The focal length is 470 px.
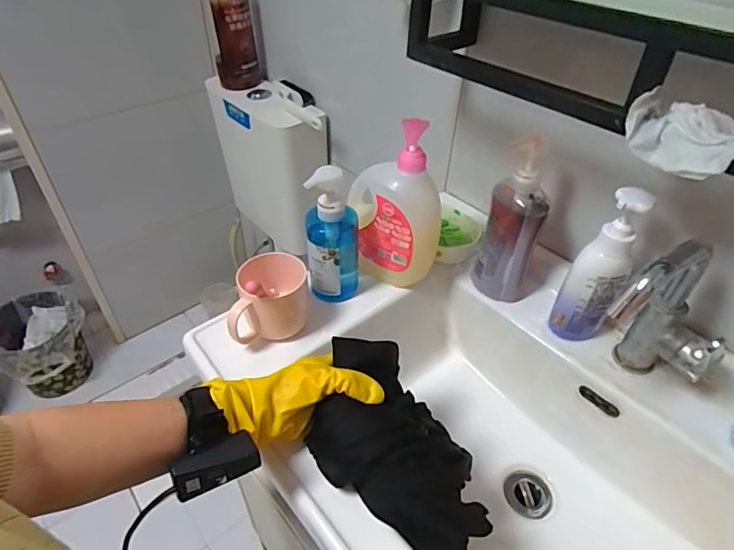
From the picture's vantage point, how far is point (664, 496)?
0.585 meters

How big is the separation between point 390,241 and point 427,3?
298mm

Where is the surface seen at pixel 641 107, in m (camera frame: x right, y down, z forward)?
(0.247, -0.150, 0.425)

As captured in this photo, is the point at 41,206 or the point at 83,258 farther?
the point at 83,258

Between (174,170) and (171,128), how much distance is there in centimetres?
16.1

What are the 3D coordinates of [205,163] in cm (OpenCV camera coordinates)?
(-55.0, -37.9, 157.6)

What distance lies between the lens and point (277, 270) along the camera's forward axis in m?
0.616

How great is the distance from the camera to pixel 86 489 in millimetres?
367

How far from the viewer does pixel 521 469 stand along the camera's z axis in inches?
25.63

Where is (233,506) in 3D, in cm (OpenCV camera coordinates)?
(-35.6, 61.4, 124.8)

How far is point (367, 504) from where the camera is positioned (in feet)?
1.501

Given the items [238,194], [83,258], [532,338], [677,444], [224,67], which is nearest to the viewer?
[677,444]

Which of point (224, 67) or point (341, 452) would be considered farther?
point (224, 67)

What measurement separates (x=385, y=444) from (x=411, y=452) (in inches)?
1.10

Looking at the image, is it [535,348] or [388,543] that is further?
[535,348]

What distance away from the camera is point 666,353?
21.66 inches

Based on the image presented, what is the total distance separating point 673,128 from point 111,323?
73.16 inches

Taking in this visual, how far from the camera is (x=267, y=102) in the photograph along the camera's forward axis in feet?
3.608

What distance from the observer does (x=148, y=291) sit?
1.790 metres

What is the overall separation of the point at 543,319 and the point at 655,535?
288mm

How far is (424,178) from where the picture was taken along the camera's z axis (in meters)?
0.599

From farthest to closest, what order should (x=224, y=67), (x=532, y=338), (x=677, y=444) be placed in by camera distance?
1. (x=224, y=67)
2. (x=532, y=338)
3. (x=677, y=444)

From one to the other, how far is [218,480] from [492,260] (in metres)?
0.449
